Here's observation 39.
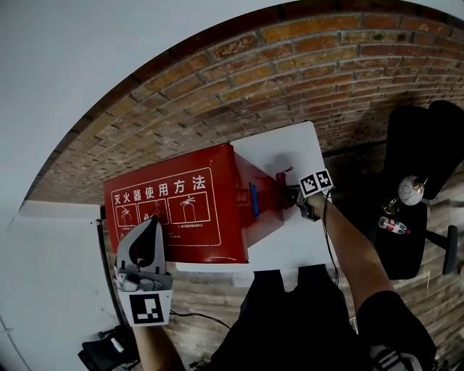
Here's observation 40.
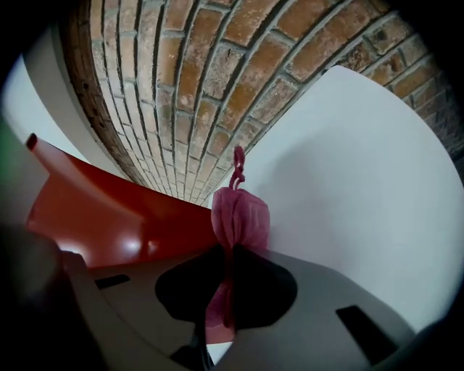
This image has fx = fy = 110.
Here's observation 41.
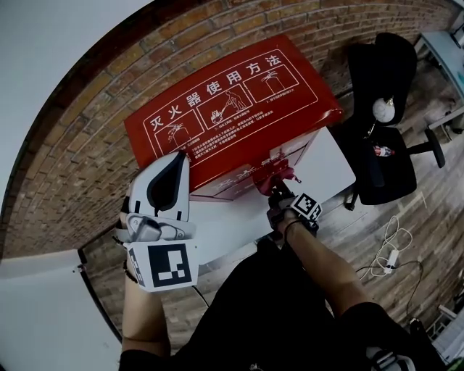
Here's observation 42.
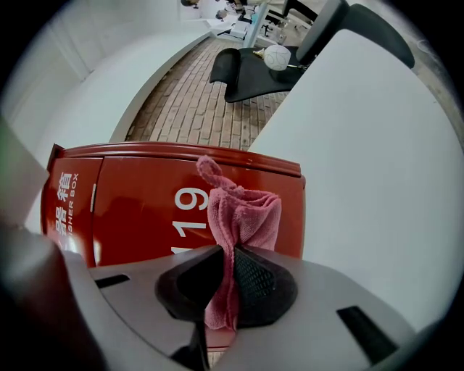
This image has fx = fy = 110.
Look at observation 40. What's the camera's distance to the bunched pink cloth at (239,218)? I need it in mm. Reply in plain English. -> It's 108 mm away.
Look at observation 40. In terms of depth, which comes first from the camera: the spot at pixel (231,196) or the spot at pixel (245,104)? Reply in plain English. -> The spot at pixel (231,196) is closer.
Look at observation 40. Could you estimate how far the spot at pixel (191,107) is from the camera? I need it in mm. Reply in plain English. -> Estimated at 226 mm.
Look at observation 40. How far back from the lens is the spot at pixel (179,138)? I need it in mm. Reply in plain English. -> Roughly 330 mm.
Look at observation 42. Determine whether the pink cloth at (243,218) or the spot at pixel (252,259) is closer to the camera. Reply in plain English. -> It's the spot at pixel (252,259).
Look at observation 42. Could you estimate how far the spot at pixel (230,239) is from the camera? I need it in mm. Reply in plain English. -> Looks like 103 mm.
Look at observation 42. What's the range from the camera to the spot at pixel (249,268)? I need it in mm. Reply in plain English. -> Maybe 79 mm.
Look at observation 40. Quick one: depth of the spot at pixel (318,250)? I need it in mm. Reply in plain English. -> Estimated at 87 mm.
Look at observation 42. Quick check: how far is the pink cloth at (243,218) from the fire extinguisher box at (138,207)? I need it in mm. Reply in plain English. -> 114 mm or so.
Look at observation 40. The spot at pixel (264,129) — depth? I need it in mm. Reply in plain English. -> 251 mm or so.
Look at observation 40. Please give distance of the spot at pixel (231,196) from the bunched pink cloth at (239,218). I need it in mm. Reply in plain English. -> It comes to 23 mm.
